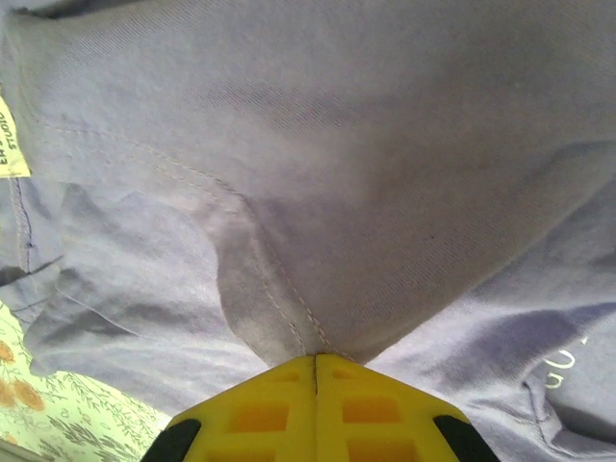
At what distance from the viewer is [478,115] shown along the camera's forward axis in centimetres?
9.4

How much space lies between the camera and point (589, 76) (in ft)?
0.28

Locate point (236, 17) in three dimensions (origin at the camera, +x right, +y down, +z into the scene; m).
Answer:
(-0.018, -0.052, 0.091)

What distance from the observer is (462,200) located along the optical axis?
102 millimetres

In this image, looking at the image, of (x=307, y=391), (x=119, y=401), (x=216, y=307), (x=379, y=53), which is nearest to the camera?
(x=307, y=391)

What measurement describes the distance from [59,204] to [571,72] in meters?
0.20

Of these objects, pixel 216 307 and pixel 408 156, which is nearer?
pixel 408 156

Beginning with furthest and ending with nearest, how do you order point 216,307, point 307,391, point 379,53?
point 216,307 → point 379,53 → point 307,391

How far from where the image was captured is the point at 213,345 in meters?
0.16

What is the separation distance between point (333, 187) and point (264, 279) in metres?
0.04

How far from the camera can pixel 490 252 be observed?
0.329 ft

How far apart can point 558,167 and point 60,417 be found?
1.077 feet

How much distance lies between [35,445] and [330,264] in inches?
13.08

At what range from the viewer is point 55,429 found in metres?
0.27

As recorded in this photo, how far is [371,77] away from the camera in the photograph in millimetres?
96

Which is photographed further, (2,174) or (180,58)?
(2,174)

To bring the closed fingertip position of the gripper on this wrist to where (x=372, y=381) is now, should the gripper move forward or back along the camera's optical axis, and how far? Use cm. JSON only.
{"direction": "back", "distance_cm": 1.8}

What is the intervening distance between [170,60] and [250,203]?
4.9 cm

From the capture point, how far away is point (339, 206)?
11.8 cm

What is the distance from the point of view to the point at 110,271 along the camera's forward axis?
0.17 meters

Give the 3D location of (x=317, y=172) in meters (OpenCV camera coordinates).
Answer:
(0.002, -0.018, 0.115)

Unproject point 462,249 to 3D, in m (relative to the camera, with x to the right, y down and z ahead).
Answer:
(0.041, 0.005, 0.102)

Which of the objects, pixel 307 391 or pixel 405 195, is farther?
pixel 405 195

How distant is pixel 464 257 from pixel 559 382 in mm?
56

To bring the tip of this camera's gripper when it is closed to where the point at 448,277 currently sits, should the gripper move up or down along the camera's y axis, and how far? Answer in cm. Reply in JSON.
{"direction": "up", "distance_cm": 2.3}

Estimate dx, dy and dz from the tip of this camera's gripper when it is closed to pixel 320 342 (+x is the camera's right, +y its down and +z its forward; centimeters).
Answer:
(0.2, -0.2, 1.9)

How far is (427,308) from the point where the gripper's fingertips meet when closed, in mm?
38
